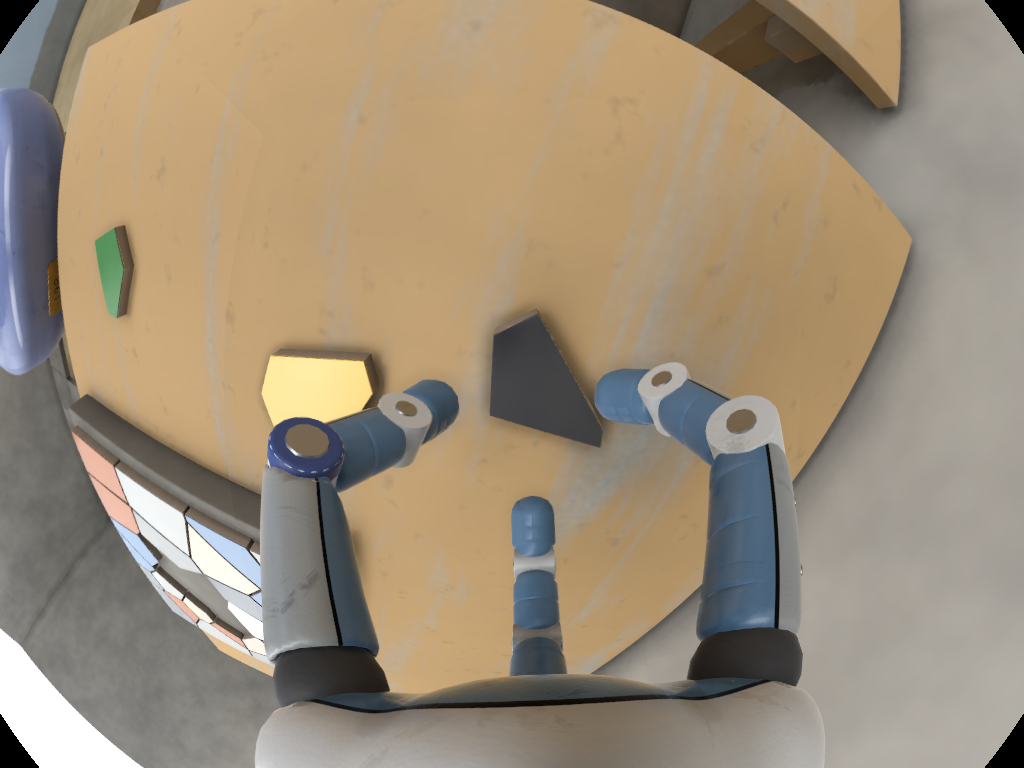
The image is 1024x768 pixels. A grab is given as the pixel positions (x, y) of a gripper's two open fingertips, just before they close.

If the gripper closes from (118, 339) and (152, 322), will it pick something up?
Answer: No

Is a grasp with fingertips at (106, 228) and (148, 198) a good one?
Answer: No

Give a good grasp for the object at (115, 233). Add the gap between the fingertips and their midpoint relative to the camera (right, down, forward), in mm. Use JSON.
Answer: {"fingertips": [[96, 272], [142, 234]], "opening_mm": 82, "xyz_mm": [-267, -87, 131]}

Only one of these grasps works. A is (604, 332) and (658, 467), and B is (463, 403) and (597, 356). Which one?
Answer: B

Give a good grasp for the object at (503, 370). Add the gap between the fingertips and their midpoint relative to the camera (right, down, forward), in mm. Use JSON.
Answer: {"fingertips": [[477, 422], [596, 363]], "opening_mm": 64, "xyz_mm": [11, 5, 171]}

